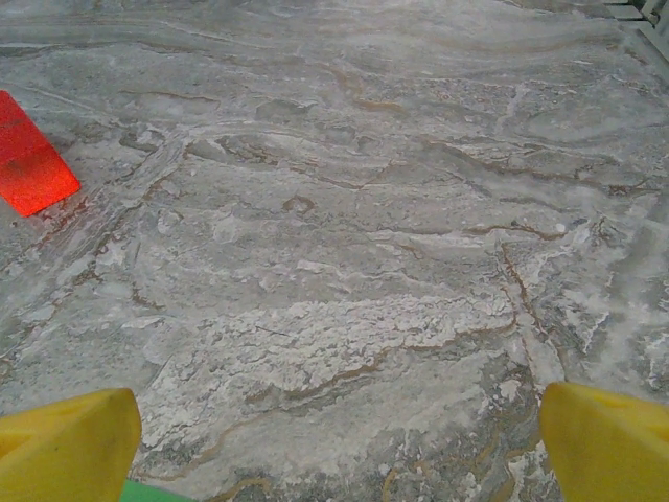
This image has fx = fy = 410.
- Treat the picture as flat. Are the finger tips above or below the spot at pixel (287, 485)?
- The finger tips appear above the spot at pixel (287, 485) in the picture.
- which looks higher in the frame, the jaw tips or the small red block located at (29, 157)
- The small red block located at (29, 157) is higher in the frame.
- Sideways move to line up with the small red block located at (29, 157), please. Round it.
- 5 inches left or so.
